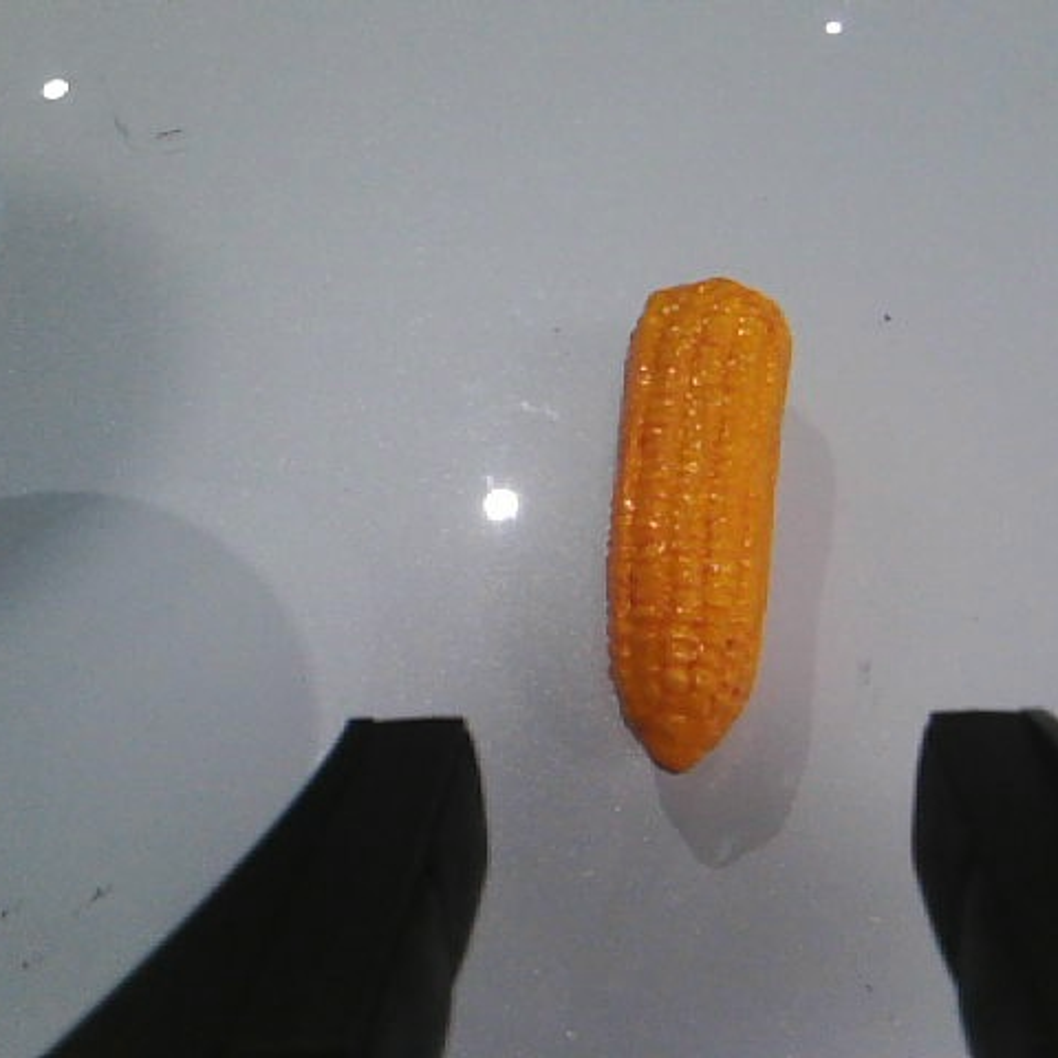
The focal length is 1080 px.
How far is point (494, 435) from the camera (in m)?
0.334
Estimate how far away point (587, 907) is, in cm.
26.2
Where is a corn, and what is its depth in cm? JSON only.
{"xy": [710, 342], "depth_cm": 28.8}
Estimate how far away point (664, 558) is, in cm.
26.2
